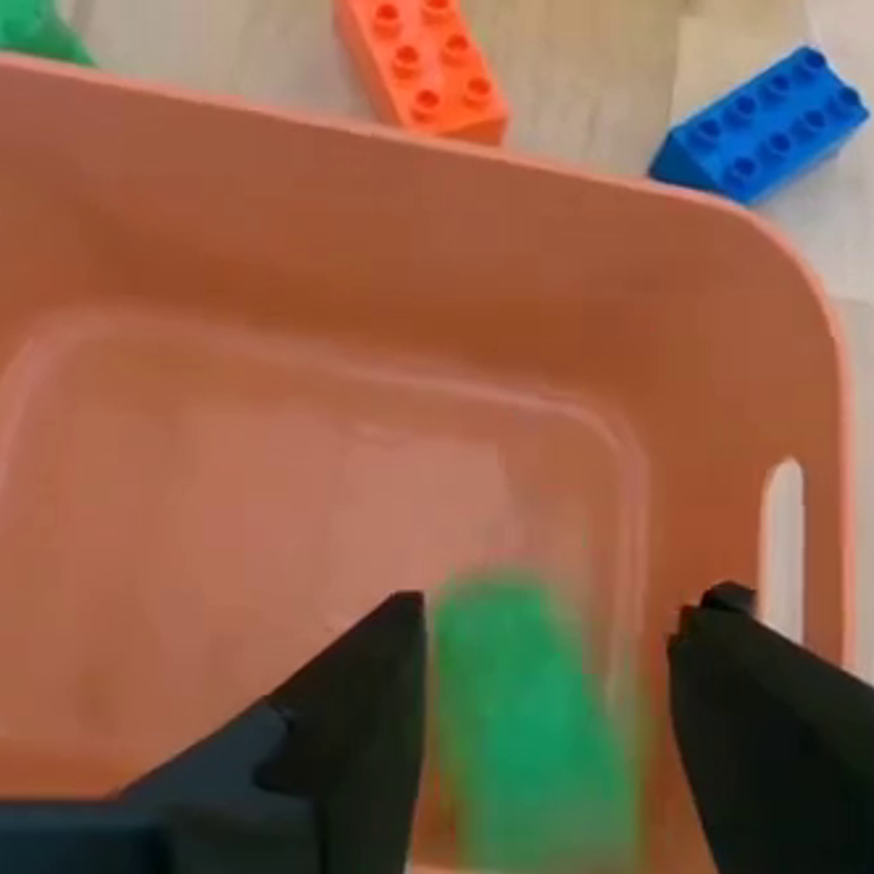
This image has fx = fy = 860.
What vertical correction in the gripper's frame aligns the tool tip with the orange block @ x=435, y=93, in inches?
The up/down move of the end effector in its own frame that lines it up with the orange block @ x=435, y=93 is 2.9 in up.

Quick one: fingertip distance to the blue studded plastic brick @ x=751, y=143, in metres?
The blue studded plastic brick @ x=751, y=143 is 0.206 m away.

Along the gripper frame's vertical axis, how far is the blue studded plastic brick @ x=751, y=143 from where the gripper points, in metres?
The up/down offset of the blue studded plastic brick @ x=751, y=143 from the tool axis, in the end effector's frame, is 0.060 m up.

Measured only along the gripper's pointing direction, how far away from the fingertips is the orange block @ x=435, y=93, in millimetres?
Around 173 mm forward.

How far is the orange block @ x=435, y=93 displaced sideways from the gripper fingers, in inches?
It comes to 0.7 in left.

